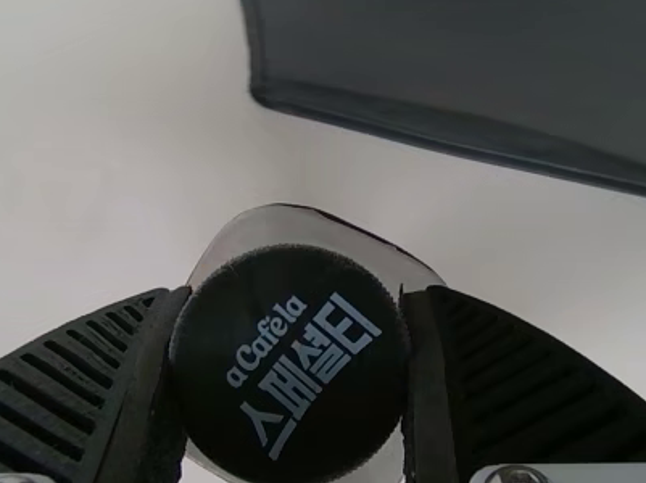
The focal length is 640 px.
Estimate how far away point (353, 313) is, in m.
0.094
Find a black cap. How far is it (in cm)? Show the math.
Position in the image: (290, 340)
Endpoints: (173, 367), (405, 367)
Span in the image = 405 - 173 = 232 px
Physical span: about 3.5 cm
Distance from the camera = focal length * physical span / span in the image = 640 * 3.5 / 232 = 9.7 cm
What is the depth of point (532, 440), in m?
0.077
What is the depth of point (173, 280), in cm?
32.9
